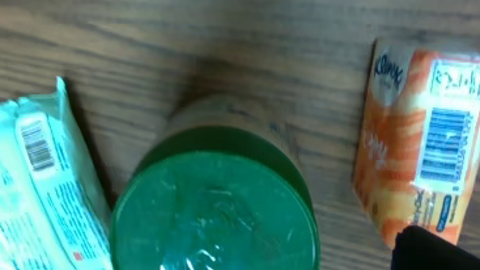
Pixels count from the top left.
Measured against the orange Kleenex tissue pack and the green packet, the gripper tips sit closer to the orange Kleenex tissue pack.
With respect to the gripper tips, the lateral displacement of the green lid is 7 mm right.
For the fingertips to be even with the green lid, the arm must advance 23 mm.
